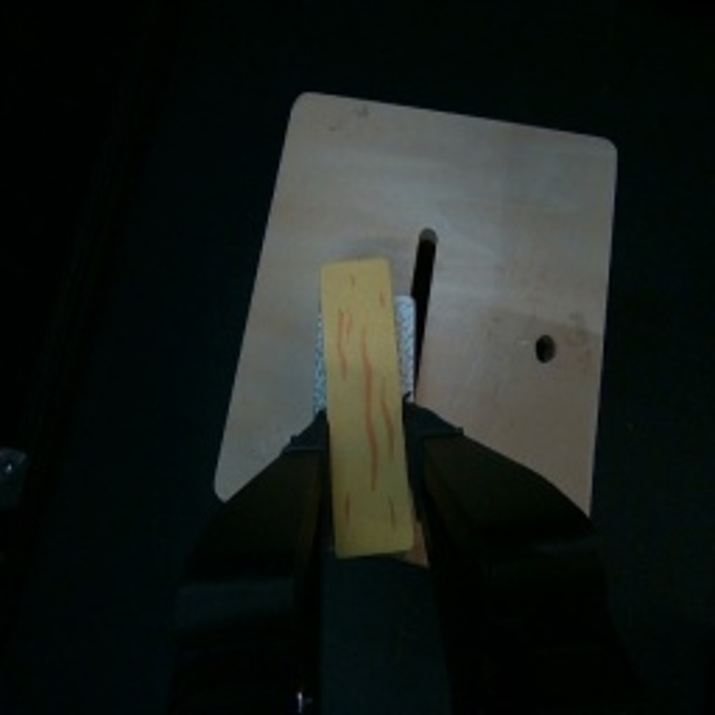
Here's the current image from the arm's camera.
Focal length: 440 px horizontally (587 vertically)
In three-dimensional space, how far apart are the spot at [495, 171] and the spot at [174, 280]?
~206 millimetres

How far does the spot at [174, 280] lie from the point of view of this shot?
~278 millimetres

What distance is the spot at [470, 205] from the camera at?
~157 millimetres

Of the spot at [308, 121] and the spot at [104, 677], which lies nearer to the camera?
the spot at [308, 121]

